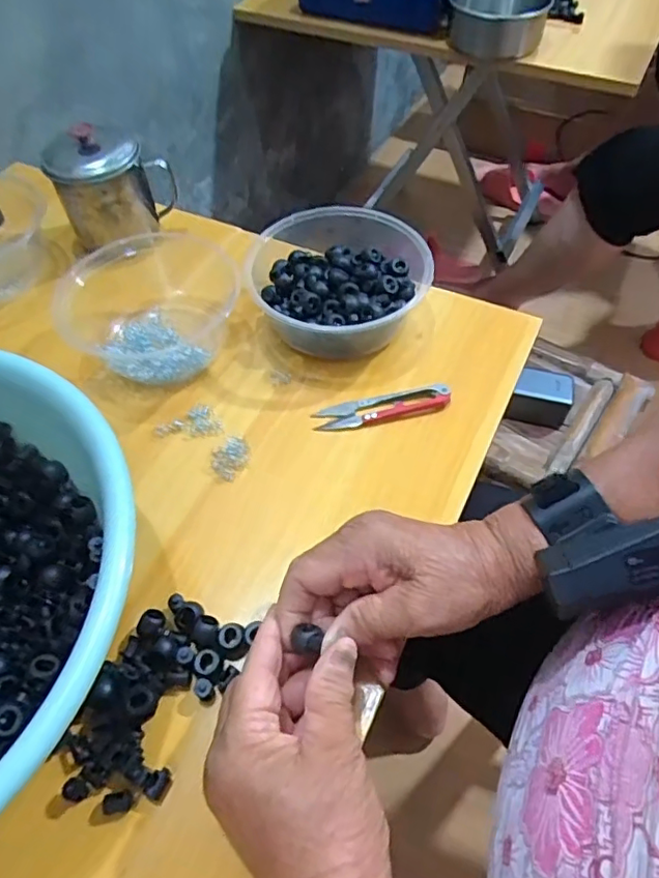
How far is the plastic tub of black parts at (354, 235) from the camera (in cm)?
48.5
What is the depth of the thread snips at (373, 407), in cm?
44.4
